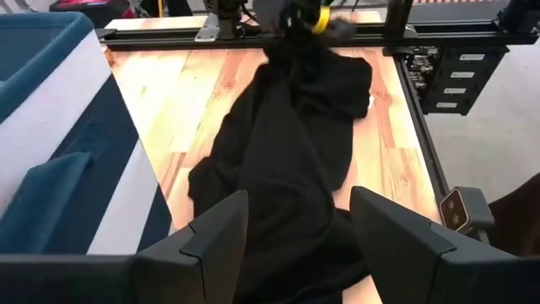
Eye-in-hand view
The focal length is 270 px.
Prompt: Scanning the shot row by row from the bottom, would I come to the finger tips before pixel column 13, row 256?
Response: Nope

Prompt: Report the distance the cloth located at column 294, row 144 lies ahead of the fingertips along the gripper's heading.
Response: About 263 mm

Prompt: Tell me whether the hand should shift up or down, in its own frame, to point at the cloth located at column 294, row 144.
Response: Down

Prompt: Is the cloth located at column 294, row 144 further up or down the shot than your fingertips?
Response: Up

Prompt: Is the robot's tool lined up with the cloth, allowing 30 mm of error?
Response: Nope

